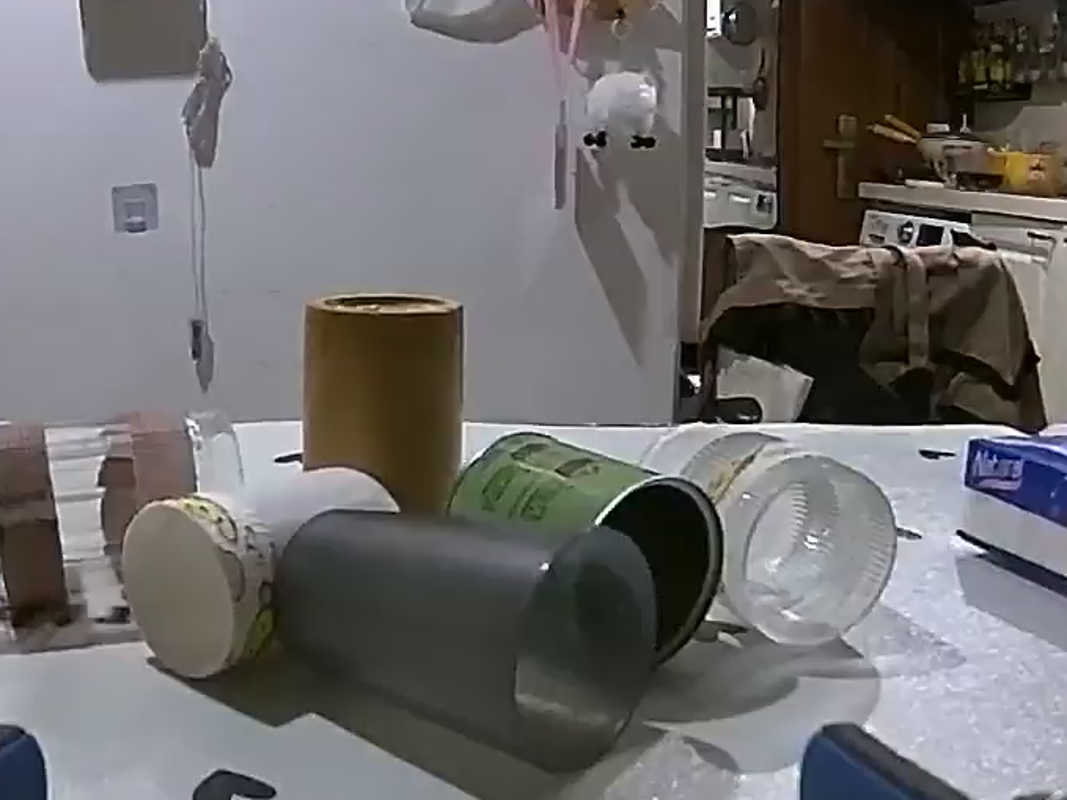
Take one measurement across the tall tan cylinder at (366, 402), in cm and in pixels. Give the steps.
Physical size ≈ 7.0 cm
Endpoints: (301, 401), (462, 404)
Size in pixels = sqrt((462 - 301)^2 + (404 - 401)^2) = 161 px
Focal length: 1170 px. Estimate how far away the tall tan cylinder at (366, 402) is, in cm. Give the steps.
Depth = focal length * physical size / size in pixels = 1170 * 7.0 / 161 = 50.9 cm
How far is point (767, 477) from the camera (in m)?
0.443
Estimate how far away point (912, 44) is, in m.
3.428
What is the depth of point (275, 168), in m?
1.386
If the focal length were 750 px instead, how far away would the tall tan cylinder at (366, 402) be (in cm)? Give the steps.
Depth = focal length * physical size / size in pixels = 750 * 7.0 / 161 = 32.6 cm
